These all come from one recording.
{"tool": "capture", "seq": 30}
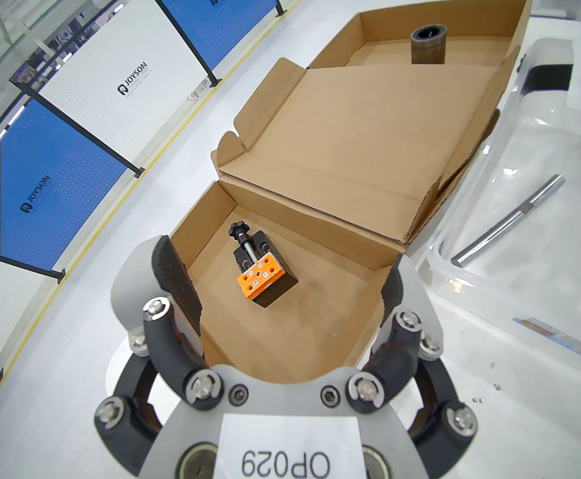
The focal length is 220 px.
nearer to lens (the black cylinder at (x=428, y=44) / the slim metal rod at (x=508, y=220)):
slim metal rod
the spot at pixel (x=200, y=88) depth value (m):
2.49
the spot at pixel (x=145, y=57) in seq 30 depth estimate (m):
1.91
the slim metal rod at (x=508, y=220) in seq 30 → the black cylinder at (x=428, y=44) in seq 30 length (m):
0.29
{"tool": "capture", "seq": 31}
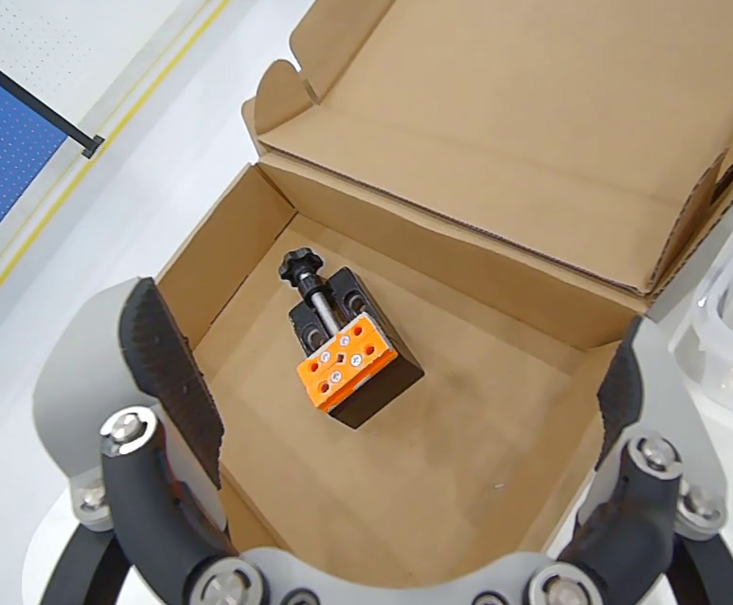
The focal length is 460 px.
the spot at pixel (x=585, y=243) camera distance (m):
0.21
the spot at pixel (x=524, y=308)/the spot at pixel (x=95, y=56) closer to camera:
spot at pixel (x=524, y=308)
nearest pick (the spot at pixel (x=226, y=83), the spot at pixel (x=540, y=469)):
spot at pixel (x=540, y=469)
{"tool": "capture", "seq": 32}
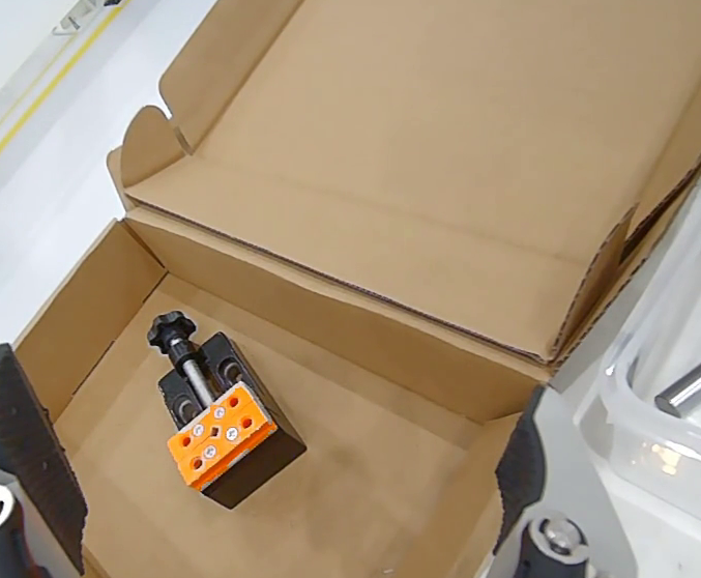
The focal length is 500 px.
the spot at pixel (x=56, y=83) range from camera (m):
2.33
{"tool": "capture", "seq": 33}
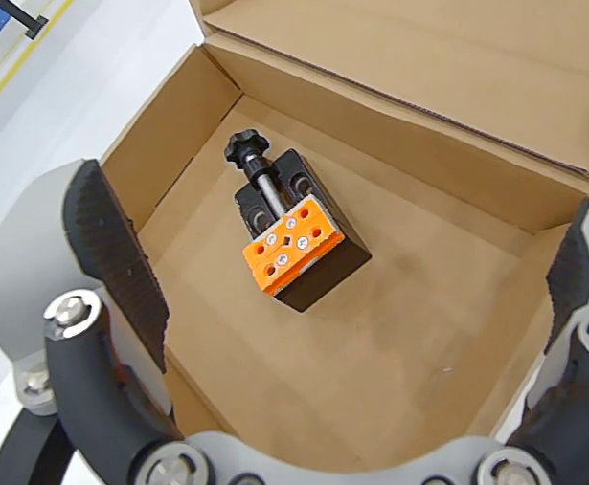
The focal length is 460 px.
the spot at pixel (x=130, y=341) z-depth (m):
0.09
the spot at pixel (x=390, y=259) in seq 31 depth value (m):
0.34
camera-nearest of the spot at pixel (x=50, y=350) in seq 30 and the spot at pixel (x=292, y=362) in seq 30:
spot at pixel (x=292, y=362) in seq 30
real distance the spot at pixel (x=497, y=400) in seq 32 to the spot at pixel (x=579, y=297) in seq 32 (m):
0.06
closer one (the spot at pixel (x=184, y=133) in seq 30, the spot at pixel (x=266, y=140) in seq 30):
spot at pixel (x=266, y=140) in seq 30
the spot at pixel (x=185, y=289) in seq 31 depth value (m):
0.36
